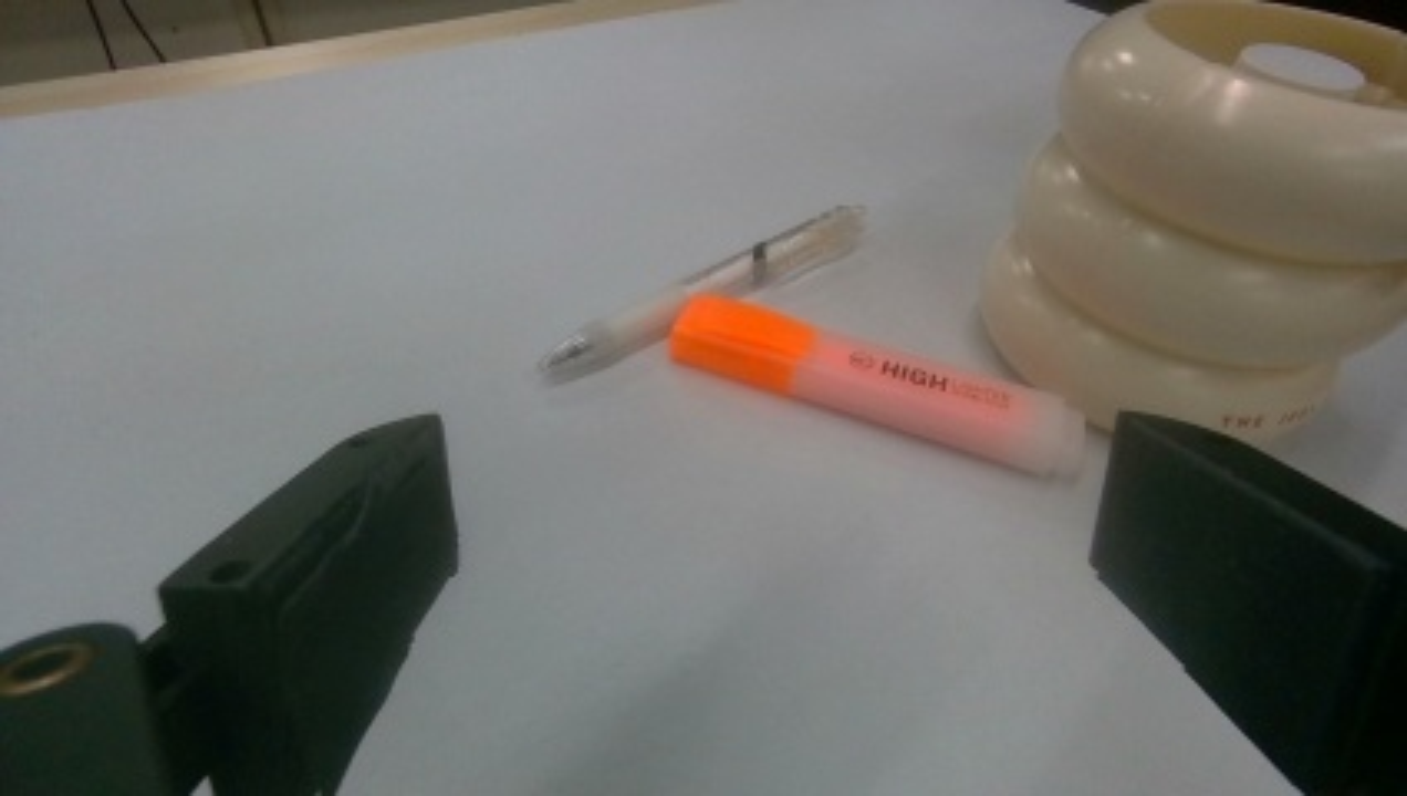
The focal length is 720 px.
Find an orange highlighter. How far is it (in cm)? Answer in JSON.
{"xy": [1003, 422], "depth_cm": 19.8}
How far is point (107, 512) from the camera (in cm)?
17.4
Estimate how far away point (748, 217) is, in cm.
28.9
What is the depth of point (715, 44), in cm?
41.5
